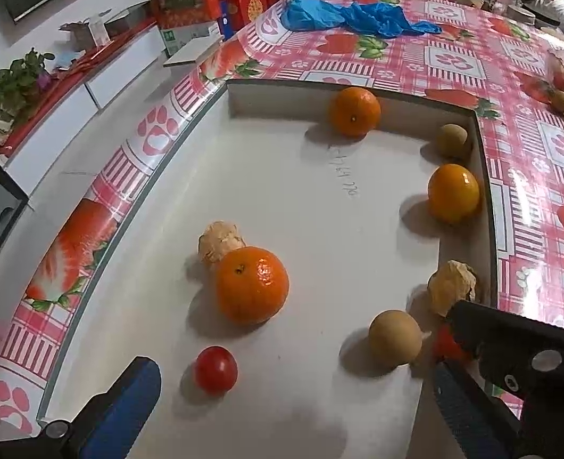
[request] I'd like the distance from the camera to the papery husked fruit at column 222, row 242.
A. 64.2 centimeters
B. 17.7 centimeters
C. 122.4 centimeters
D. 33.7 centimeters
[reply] B. 17.7 centimeters
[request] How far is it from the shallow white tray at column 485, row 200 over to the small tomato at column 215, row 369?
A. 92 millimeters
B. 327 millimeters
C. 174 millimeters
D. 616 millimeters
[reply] C. 174 millimeters
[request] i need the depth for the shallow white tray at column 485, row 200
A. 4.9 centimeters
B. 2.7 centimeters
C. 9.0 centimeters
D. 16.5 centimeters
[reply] D. 16.5 centimeters
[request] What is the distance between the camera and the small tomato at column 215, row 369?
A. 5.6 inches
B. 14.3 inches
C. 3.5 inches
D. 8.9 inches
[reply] A. 5.6 inches
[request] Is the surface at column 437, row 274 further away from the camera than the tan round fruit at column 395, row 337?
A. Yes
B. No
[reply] A. Yes
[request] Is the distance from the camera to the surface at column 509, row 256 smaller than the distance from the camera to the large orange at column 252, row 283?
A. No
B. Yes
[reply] A. No
